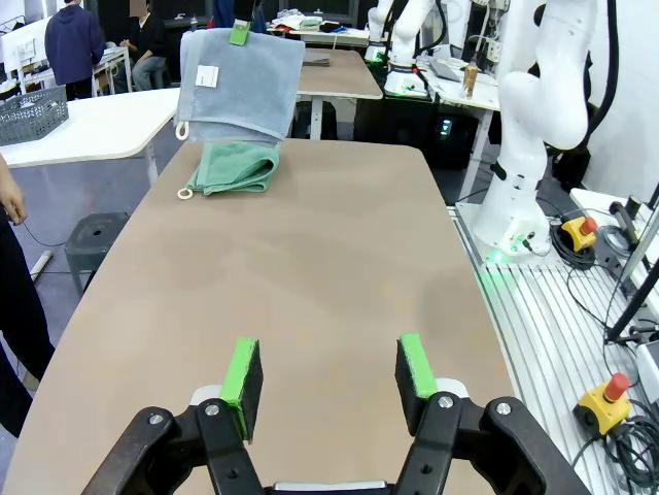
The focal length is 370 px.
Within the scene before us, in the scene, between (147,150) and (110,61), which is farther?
(110,61)

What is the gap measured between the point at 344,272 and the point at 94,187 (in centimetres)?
257.2

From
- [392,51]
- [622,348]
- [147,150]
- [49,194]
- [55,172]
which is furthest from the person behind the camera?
[55,172]

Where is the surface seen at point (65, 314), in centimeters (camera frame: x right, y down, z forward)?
(-128.8, 29.0, 151.6)

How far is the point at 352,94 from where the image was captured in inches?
63.53

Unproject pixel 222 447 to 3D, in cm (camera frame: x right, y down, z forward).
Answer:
(-2.7, 4.9, 8.5)

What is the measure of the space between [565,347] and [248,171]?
723 mm

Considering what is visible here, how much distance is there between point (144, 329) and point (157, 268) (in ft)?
0.39

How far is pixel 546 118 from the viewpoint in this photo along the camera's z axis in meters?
0.60

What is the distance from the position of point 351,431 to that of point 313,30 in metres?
3.25

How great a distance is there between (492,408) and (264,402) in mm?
336

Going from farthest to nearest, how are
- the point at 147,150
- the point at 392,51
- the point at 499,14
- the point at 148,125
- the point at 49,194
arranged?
the point at 499,14
the point at 49,194
the point at 392,51
the point at 147,150
the point at 148,125

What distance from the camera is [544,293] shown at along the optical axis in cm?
73.4

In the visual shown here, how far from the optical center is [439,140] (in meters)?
2.64

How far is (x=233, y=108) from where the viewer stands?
514 millimetres

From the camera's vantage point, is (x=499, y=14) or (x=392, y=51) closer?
(x=392, y=51)

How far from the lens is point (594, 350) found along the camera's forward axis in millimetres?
616

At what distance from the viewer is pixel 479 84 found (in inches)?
79.32

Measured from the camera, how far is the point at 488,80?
212.7 centimetres

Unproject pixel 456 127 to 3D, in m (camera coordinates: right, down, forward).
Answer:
(0.970, -0.950, 2.563)

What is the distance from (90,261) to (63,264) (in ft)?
2.50

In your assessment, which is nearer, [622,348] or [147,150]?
[622,348]

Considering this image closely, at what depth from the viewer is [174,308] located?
1.570 feet
